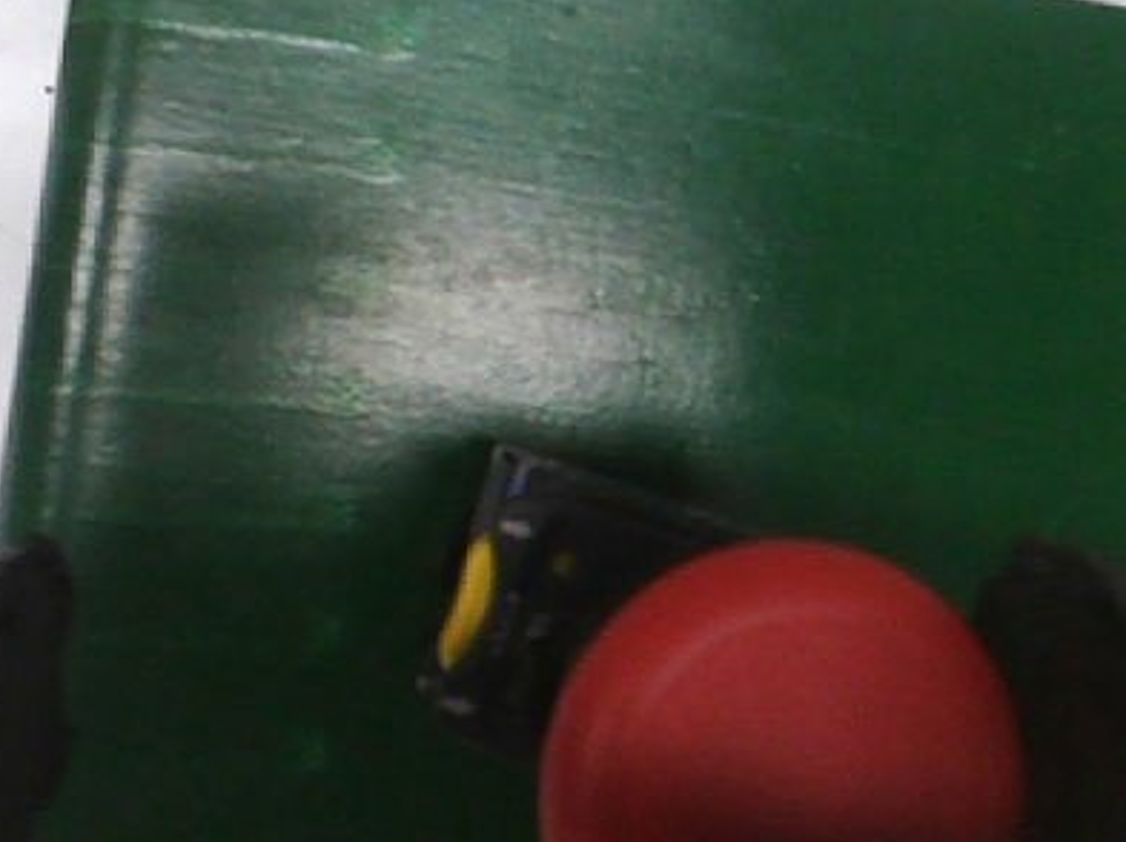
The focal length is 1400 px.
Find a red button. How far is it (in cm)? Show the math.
Position in the image: (789, 783)
Opposite edges: (542, 794), (1021, 794)
Apparent span = 1021 - 542 = 479 px
Physical span ~ 3.9 cm
Depth = focal length * physical span / apparent span = 1400 * 3.9 / 479 = 11.4 cm
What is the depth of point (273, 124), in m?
0.171
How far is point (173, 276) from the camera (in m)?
0.170
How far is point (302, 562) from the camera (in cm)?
17.3
